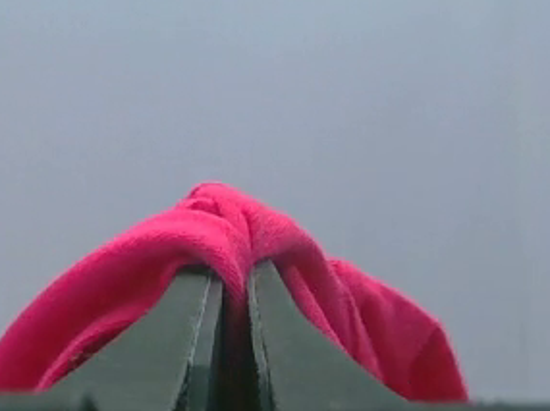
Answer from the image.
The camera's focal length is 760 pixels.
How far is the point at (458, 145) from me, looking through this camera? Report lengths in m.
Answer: ~0.862 m
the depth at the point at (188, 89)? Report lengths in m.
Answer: ~0.682 m
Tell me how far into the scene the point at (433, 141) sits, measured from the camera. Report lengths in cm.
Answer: ~84.2 cm
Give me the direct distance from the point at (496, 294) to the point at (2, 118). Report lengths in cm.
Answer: ~59.7 cm
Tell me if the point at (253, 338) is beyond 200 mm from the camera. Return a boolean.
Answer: false
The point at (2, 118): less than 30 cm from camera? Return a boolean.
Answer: false
